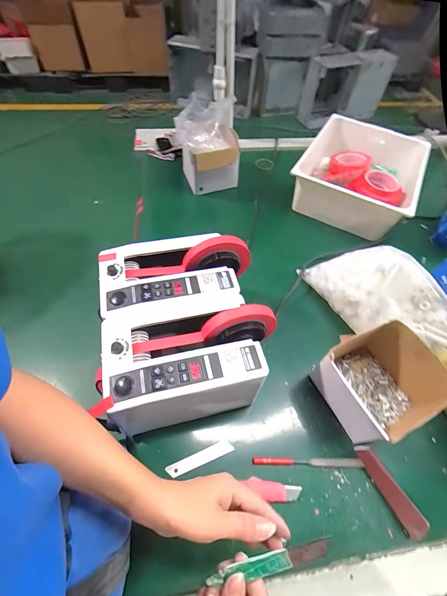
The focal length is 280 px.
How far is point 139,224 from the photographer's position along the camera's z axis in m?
0.92

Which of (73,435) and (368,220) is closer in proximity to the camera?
(73,435)

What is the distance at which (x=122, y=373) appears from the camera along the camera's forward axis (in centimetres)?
36.0

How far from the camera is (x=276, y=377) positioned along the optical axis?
51.1 centimetres

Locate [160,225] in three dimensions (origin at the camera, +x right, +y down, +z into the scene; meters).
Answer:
(-0.208, -0.239, 0.934)

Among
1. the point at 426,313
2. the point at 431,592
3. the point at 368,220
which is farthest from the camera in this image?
the point at 368,220

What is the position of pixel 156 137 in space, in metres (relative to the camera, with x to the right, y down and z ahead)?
(-0.219, -0.525, 0.927)

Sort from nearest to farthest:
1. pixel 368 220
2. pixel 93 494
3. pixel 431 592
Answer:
pixel 93 494, pixel 431 592, pixel 368 220

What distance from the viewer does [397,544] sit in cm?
38.7

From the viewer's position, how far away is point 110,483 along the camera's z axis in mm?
252

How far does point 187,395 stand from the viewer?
34.7 cm

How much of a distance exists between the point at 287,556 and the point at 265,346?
322mm

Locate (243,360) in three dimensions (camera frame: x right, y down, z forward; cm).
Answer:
(2.6, 8.3, 37.5)

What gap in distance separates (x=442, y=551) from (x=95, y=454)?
474 millimetres

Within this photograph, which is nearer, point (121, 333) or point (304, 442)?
point (121, 333)

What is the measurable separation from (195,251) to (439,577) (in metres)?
0.55

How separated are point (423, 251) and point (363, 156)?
324 millimetres

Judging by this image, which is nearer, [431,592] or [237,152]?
[431,592]

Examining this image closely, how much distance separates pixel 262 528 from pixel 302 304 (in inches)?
16.41

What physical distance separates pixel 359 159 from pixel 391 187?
0.20 meters

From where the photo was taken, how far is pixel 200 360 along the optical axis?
371mm

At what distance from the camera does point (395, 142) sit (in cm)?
82.1

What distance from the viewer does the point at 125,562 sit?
31.6 centimetres
